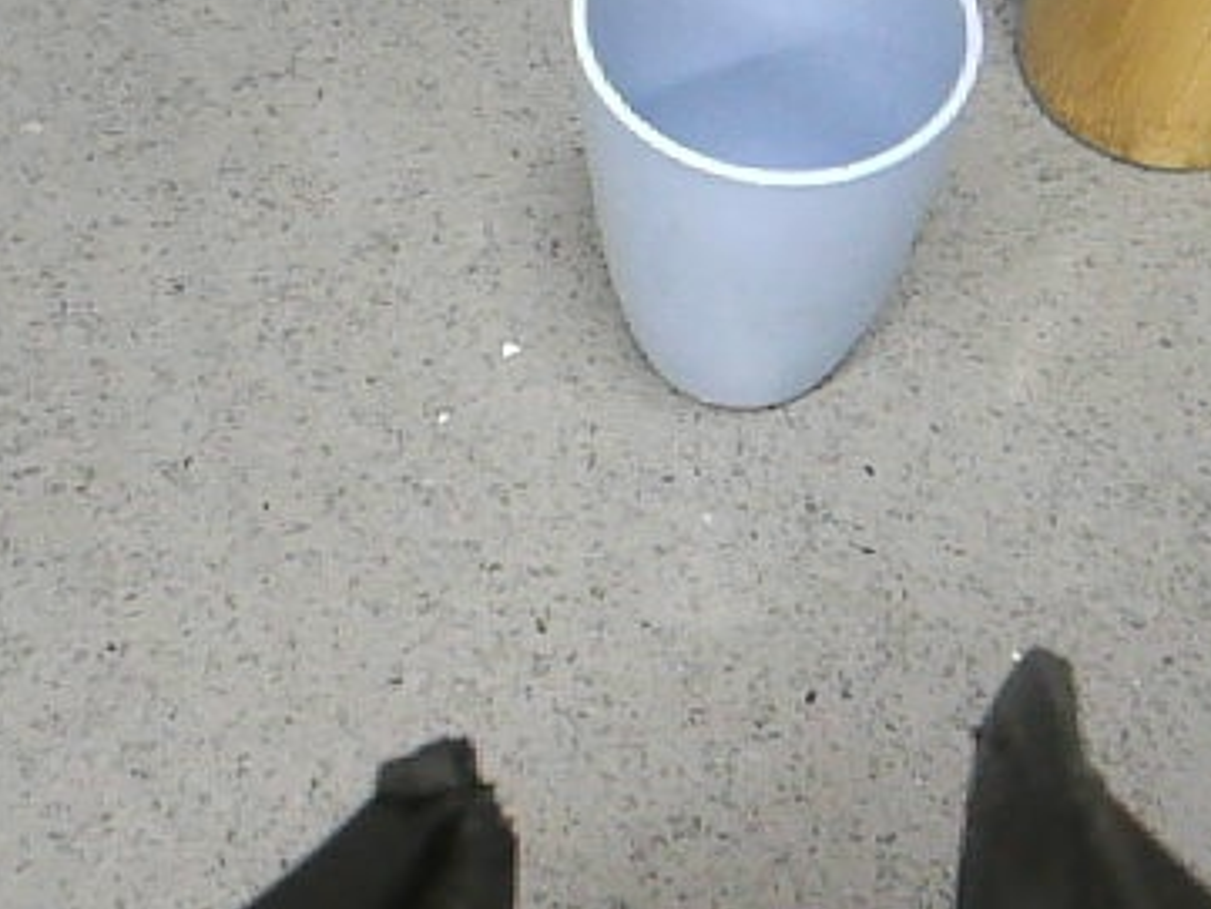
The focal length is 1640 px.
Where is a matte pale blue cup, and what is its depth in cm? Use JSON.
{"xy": [779, 35], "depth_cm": 36.3}
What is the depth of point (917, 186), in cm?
31.7
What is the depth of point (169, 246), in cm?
40.6
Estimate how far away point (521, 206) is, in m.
0.421
